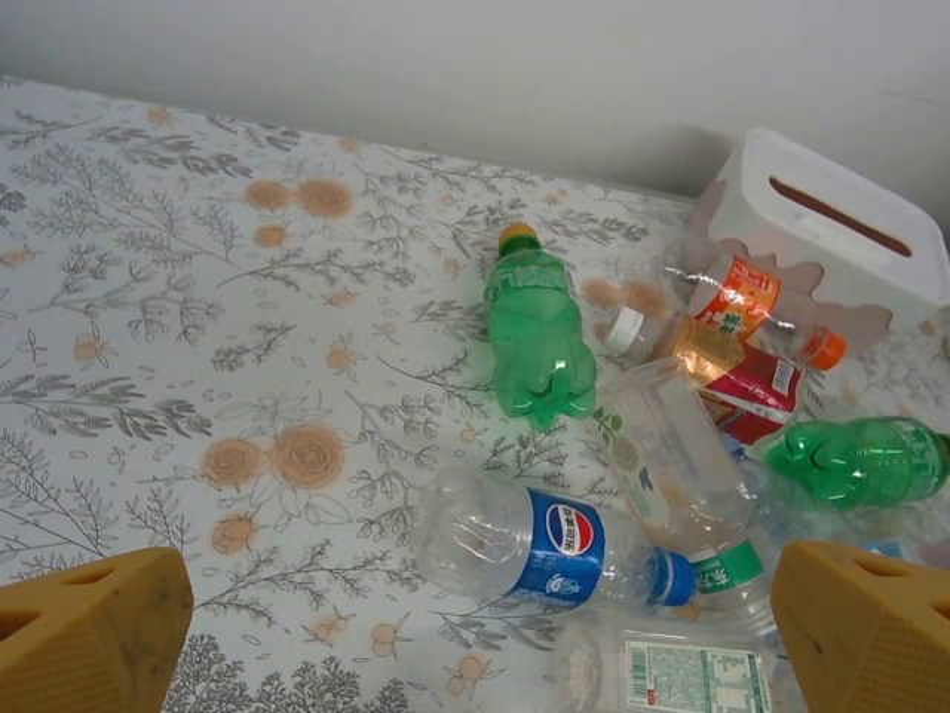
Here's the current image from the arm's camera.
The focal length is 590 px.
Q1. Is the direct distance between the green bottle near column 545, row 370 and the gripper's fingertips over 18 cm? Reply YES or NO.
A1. YES

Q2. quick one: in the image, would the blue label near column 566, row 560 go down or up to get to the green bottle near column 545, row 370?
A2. up

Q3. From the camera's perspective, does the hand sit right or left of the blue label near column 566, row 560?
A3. left

